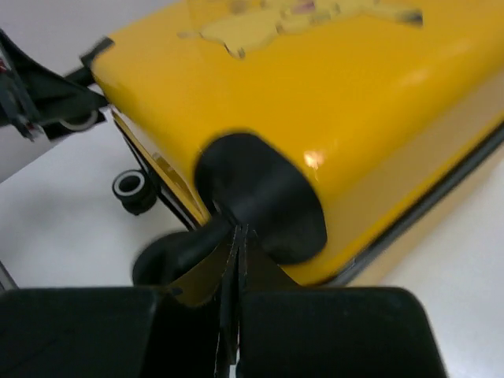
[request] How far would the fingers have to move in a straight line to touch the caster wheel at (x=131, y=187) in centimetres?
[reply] About 39cm.
